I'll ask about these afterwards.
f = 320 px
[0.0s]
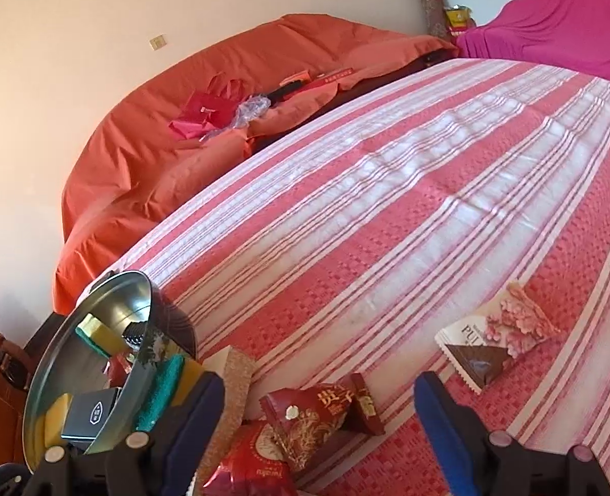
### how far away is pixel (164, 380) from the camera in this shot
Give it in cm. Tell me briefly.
That's 18.7 cm.

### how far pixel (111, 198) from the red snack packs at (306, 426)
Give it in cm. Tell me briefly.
Approximately 131.8 cm.

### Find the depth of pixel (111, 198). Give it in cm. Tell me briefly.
113.2 cm from the camera.

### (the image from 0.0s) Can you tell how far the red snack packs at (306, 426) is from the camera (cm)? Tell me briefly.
Depth: 14.7 cm.

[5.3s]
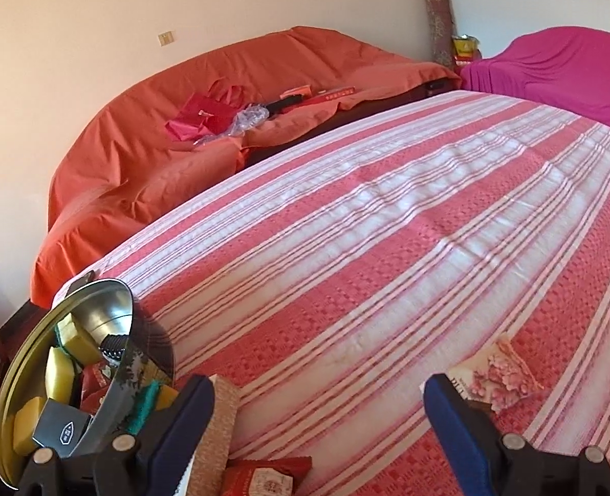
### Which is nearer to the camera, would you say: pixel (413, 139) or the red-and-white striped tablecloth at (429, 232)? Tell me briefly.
That's the red-and-white striped tablecloth at (429, 232).

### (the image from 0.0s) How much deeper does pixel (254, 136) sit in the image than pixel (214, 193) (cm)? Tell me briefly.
The gap is 47.9 cm.

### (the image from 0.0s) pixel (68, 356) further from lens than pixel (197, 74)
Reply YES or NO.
NO

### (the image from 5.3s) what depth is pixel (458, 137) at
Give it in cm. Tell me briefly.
About 52.3 cm from the camera.

